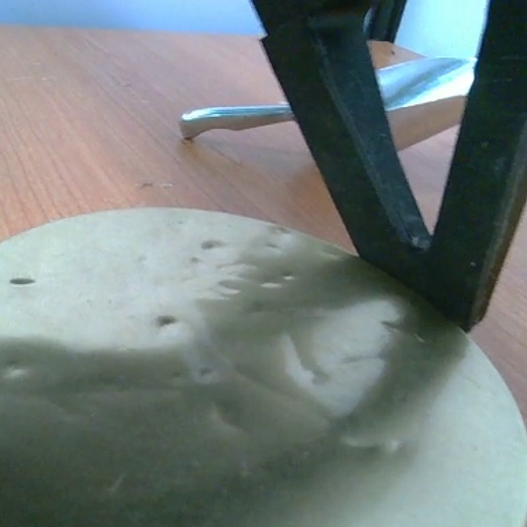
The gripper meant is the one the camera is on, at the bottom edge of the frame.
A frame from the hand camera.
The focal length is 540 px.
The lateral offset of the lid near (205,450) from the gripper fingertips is 1 mm to the right.
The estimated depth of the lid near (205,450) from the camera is 59 mm.
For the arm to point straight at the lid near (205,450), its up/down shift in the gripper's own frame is 34 mm up.
